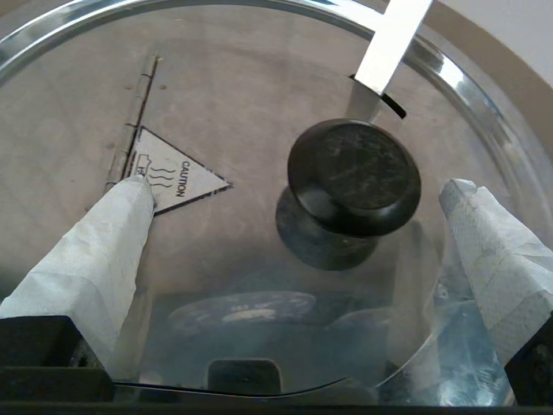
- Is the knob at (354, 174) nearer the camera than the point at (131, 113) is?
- Yes
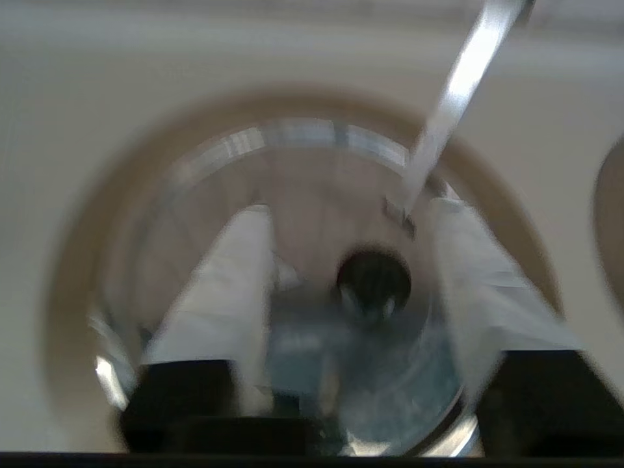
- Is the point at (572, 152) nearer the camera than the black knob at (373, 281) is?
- No
